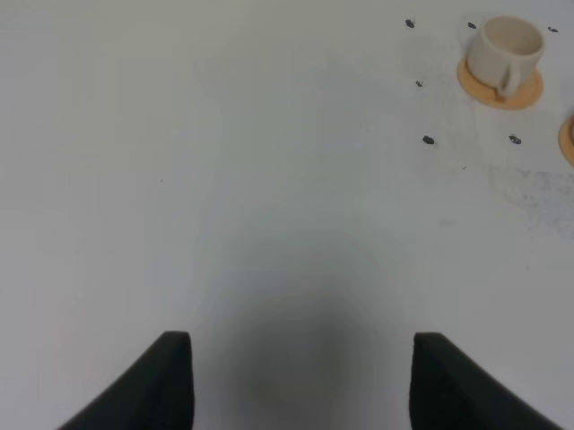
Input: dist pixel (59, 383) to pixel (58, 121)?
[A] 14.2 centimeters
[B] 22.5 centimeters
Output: [B] 22.5 centimeters
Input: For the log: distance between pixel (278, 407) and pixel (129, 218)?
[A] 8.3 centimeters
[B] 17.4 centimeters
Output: [B] 17.4 centimeters
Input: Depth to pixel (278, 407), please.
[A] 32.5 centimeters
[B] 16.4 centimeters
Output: [A] 32.5 centimeters
